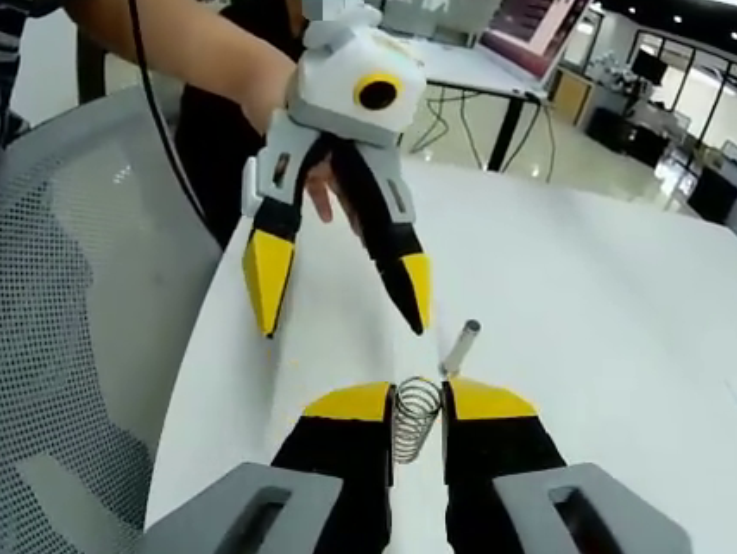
How much deeper does point (249, 261) sit in the image than point (556, 478), in cm?

About 11.9 cm.

How much deeper does point (625, 137) sit in the image than point (335, 40), in cm?

About 344.8 cm.

How much deeper does point (649, 107) sit in the image than point (352, 28), in cm?

About 325.7 cm.

What's the distance to point (566, 121) from the camera position, in cm?

About 404.6 cm.

What distance is there between point (625, 137) and point (649, 107), in cm?

About 64.2 cm.

In three-dimensional space, how far apart are point (556, 478) and point (335, 40), in cm?

About 21.8 cm.

how far between point (566, 121) and point (352, 28)
(Unit: cm)

About 505.9 cm.

